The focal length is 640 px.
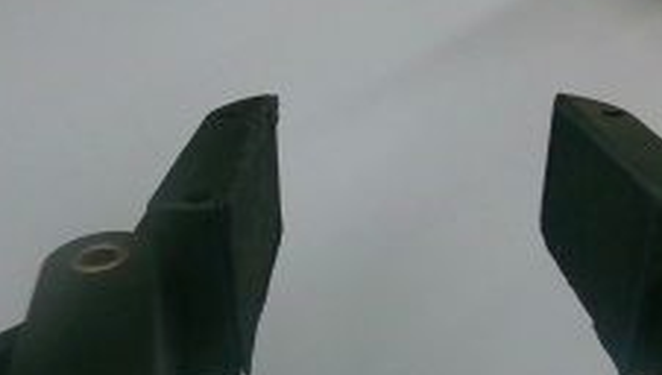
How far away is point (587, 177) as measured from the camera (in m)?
0.093

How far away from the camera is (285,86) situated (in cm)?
30.4

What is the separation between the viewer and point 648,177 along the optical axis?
3.13 inches

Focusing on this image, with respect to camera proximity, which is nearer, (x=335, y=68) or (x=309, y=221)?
(x=309, y=221)

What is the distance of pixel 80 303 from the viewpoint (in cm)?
7.0

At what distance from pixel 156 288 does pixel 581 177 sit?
0.207 ft

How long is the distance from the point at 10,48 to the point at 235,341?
29.0 cm

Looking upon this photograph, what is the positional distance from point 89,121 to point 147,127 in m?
0.027

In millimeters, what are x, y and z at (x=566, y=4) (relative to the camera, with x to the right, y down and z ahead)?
(127, -99, 333)

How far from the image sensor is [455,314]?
0.236 m

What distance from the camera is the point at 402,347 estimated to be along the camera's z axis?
0.755 feet

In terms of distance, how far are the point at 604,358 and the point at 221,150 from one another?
0.611 ft

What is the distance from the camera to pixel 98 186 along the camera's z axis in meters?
0.274

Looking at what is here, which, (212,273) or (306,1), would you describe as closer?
(212,273)

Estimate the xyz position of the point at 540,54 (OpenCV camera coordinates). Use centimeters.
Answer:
(10.6, -6.7, 31.2)

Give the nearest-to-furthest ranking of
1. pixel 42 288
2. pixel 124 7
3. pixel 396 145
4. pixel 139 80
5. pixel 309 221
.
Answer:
1. pixel 42 288
2. pixel 309 221
3. pixel 396 145
4. pixel 139 80
5. pixel 124 7

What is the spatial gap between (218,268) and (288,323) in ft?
0.520

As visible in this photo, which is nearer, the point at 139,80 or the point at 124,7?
the point at 139,80

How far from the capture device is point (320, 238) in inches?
10.11

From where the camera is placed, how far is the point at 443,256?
0.251 m

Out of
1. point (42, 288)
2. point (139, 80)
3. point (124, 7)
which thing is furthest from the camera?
point (124, 7)

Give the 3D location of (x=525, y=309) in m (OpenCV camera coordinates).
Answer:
(0.074, 0.046, 0.237)

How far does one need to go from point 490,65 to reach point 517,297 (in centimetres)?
12.4
